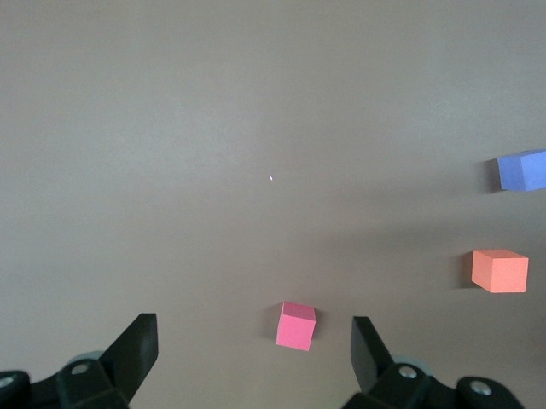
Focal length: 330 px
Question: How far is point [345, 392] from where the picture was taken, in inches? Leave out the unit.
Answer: 26.3

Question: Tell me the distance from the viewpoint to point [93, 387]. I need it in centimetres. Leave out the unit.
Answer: 9.5

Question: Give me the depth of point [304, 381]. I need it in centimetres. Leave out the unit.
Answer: 66.8

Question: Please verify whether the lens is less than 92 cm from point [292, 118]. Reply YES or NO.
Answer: YES

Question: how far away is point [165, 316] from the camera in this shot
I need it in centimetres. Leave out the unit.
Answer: 66.0

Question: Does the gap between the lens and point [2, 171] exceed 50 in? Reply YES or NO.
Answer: NO

